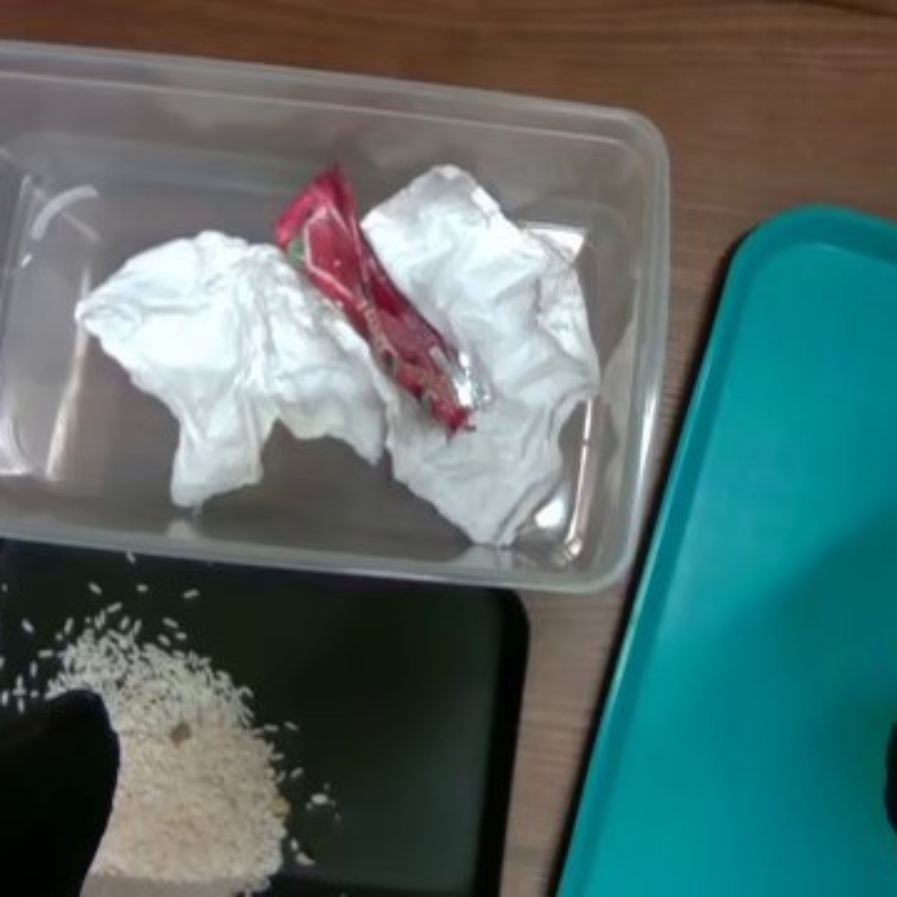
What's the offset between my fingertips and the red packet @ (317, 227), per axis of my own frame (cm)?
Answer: Left 8.5 cm, up 0.2 cm and forward 30.1 cm
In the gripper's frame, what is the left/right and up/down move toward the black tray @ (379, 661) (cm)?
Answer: Left 6.1 cm and down 19.2 cm
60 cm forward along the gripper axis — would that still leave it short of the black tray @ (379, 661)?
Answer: No
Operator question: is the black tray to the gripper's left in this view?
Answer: Yes
